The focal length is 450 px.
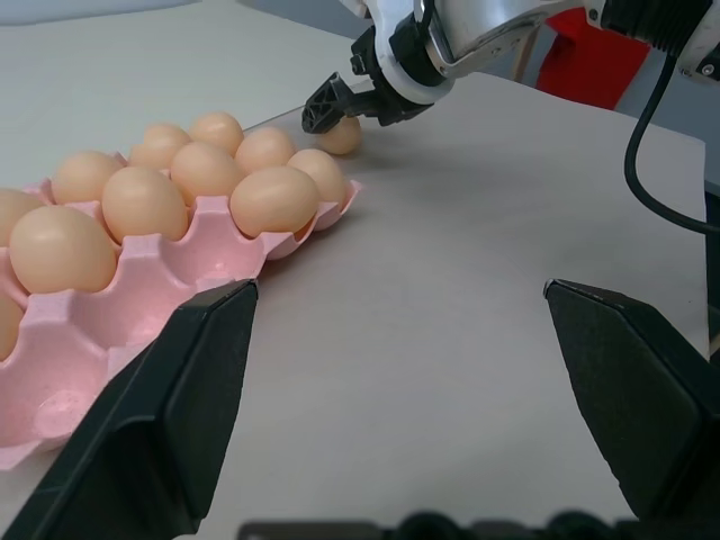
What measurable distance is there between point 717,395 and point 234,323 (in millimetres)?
78

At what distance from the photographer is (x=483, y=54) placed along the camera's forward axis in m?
0.259

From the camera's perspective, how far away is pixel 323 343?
21.5cm

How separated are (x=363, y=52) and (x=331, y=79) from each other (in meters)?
0.040

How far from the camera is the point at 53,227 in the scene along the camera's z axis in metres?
0.195

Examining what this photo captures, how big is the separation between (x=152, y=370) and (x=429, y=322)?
7.14 inches

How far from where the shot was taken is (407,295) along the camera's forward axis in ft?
0.814

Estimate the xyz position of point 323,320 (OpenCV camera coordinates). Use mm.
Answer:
(-19, 25, 227)

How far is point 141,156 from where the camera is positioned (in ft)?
0.903

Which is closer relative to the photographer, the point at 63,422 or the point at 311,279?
the point at 63,422

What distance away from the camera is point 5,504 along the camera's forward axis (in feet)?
0.478

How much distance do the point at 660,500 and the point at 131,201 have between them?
0.775ft

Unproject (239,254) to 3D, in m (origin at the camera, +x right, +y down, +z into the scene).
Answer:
(-0.066, -0.009, 0.240)

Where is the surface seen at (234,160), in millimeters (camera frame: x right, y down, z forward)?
(-84, -75, 296)

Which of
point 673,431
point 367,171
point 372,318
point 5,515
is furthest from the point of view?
point 367,171

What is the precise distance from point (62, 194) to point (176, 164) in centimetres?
6.1

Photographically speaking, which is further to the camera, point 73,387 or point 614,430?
point 73,387

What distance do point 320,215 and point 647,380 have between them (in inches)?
8.50

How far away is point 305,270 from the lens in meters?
0.259

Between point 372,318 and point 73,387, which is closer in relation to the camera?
point 73,387

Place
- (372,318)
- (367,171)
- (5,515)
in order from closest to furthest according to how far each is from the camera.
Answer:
(5,515) → (372,318) → (367,171)

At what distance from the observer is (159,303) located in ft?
0.682

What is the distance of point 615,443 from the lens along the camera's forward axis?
3.02 inches
